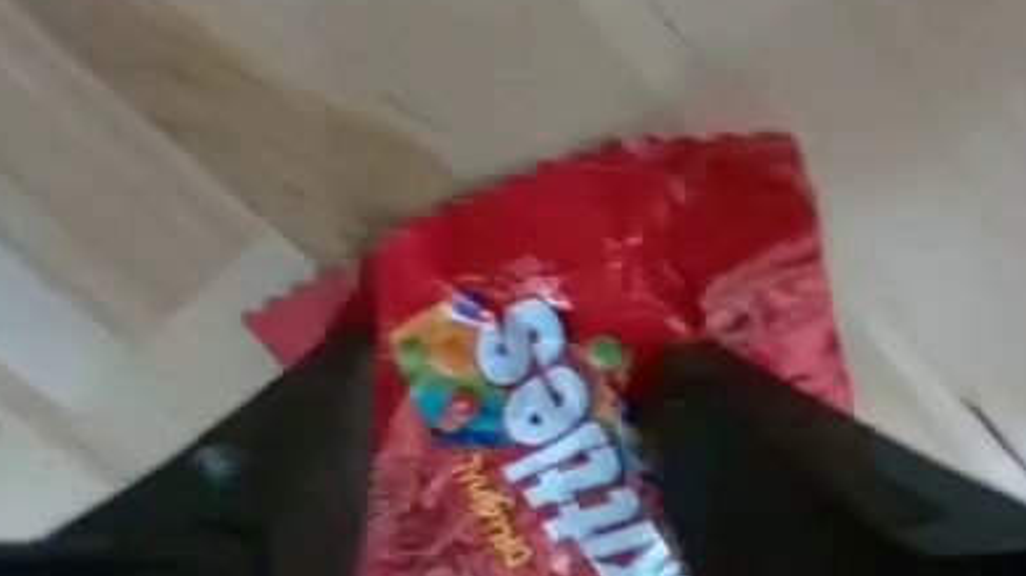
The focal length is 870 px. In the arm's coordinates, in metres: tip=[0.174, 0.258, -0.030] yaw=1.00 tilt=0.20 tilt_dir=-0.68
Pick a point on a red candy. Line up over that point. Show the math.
Red candy: at (598, 445)
Going straight down, the gripper lands at: (530, 369)
Gap right in the image ≈ 0.009 m
Gap up in the image ≈ -0.006 m
Image right, in the arm's axes = (cos(yaw), sin(yaw)) = (cos(1.00), sin(1.00)) = (0.540, 0.841)
Image up, in the arm's axes = (-sin(yaw), cos(yaw)) = (-0.841, 0.540)
Move = gap right × image right + gap up × image up = 0.009 × (0.540, 0.841) + (-0.006) × (-0.841, 0.540) = (0.010, 0.004) m
New position = tip + move = (0.174, 0.258) + (0.010, 0.004) = (0.184, 0.262) m
Distance to move = √(0.010² + 0.004²) = 0.011 m
Already lined up (within 0.02 m)? 0.011 < 0.02, so yes
